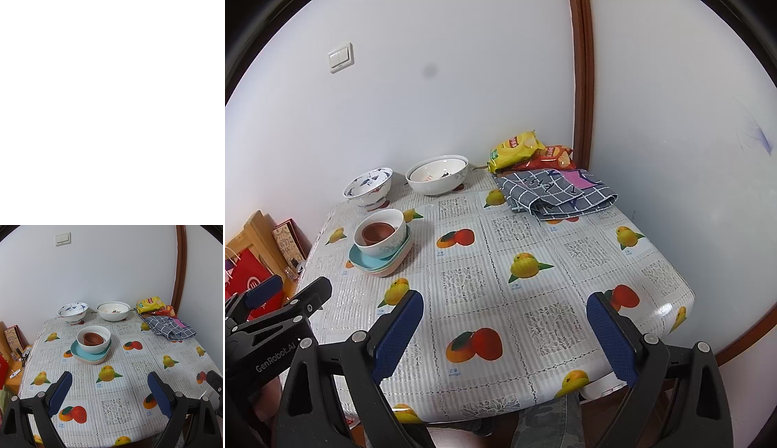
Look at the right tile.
- I want to know how far the small brown bowl near 377,231 is from the camera. Report lengths in centimeters.
- 39.8 centimetres
- What distance is the spot at 468,269 from the camera at (centimeters)?
- 38.8 centimetres
- Tell me the distance from the camera to the folded checked cloth near 556,196. Report lengths in centimeters.
- 50.5 centimetres
- Camera distance of the spot at 629,194 (centimeters)?
- 59.9 centimetres
- Quick one: depth of the spot at 413,228 (centimeters)?
- 48.5 centimetres
- Where along the depth axis is the spot at 487,259, counting from the camera (centimeters)?
- 40.4 centimetres
- How far away does the spot at 555,327 sit from the point where this was shot (centimeters)?
- 29.5 centimetres
